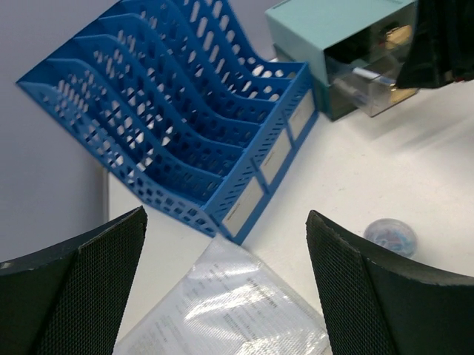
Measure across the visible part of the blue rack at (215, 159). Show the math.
Physical span ≈ 39.3 cm
Edge pixels: (88, 26), (282, 177)
Span in the image = √((282 - 88)² + (177 - 26)²) = 246 px
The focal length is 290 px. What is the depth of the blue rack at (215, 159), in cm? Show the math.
Distance from the camera = focal length × physical span / span in the image = 290 × 39.3 / 246 = 46.3 cm
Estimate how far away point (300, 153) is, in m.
0.541
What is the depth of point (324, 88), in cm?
51.4
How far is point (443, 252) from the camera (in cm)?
36.0
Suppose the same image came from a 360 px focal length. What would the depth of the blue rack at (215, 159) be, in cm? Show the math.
Distance from the camera = focal length × physical span / span in the image = 360 × 39.3 / 246 = 57.5 cm
